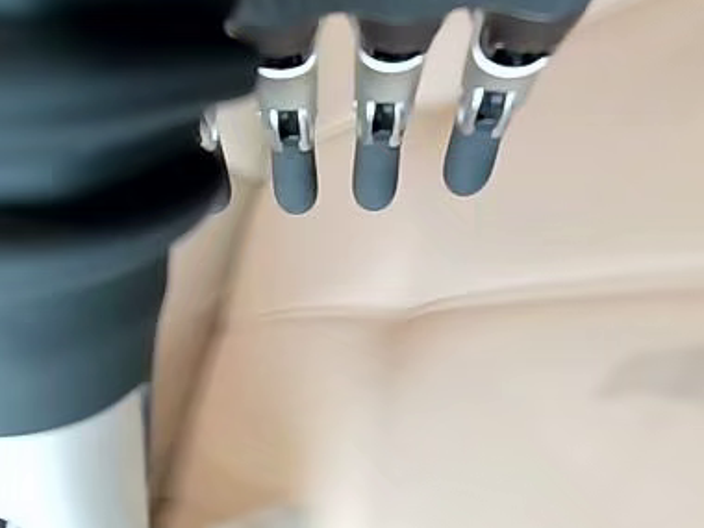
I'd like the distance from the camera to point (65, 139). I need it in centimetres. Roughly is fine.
5 centimetres.

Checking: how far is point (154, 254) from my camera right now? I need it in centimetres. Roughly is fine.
6 centimetres.

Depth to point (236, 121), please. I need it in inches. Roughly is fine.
27 inches.

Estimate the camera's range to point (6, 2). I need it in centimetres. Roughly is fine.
4 centimetres.

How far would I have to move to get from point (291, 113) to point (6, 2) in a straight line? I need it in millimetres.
104 millimetres.

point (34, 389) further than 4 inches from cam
No.

